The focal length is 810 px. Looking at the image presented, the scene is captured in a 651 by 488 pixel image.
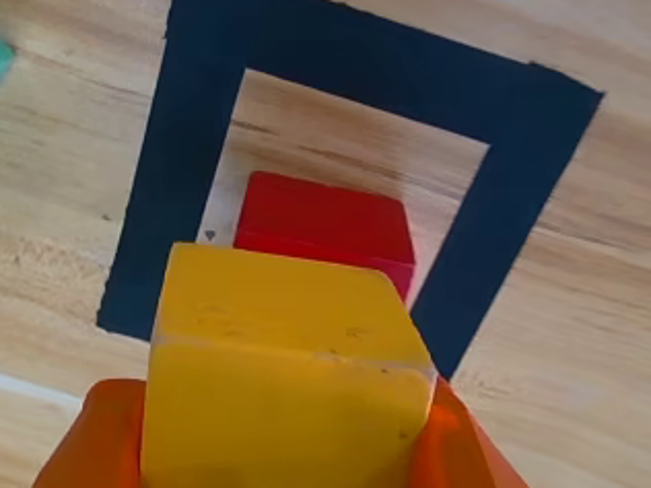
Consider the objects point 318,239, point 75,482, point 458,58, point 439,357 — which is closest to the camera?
point 75,482

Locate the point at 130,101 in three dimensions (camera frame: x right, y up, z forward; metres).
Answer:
(-0.049, 0.035, 0.203)

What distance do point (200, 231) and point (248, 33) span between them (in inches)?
2.04

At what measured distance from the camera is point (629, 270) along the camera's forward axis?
0.725ft

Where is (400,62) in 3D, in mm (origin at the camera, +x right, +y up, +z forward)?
(17, 42, 200)

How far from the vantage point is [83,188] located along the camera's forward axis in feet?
0.693

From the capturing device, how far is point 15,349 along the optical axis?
0.231 meters

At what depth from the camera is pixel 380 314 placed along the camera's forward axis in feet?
0.439

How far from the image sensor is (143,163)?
0.209 metres

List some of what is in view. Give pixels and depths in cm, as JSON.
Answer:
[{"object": "yellow cube", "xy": [279, 439], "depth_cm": 12.0}]

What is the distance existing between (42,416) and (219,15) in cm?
13.2

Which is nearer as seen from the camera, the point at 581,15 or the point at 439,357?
the point at 581,15

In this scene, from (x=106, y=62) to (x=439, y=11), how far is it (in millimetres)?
79

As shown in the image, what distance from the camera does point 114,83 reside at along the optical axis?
7.91 inches

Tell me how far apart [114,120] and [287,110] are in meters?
0.044

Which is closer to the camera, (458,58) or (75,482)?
(75,482)

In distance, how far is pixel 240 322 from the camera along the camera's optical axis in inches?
4.79

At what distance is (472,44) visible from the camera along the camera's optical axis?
0.198m
